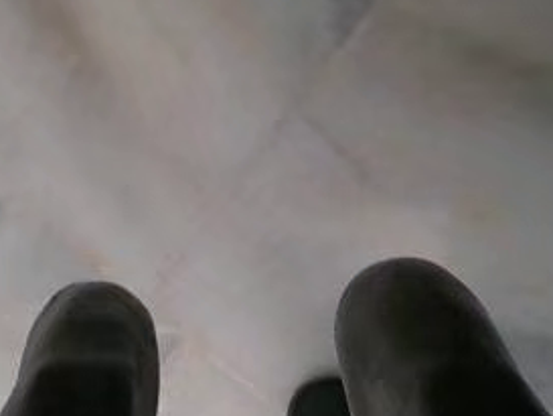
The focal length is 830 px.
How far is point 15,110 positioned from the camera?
649 mm

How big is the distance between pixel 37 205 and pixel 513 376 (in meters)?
0.605

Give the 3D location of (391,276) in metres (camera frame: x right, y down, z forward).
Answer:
(0.013, 0.008, 0.098)

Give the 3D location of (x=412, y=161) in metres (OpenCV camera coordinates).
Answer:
(0.101, -0.034, 0.642)

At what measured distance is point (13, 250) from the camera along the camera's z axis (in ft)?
2.105

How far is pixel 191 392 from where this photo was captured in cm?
63.3

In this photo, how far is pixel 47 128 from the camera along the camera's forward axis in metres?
0.647

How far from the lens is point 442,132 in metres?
0.643

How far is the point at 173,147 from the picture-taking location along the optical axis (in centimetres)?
64.5

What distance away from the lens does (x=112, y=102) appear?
64.8 cm

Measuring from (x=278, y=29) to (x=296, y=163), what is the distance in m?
0.105

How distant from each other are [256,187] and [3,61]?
229 millimetres

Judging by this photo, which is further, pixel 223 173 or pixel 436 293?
pixel 223 173

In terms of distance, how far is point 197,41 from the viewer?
2.134 ft

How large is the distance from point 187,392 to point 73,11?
317 millimetres

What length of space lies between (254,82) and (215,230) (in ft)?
0.390

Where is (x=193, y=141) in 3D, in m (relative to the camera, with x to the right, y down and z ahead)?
(-0.067, -0.052, 0.645)

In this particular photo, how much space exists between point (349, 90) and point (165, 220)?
0.572 feet

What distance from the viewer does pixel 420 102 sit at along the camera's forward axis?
2.115 feet
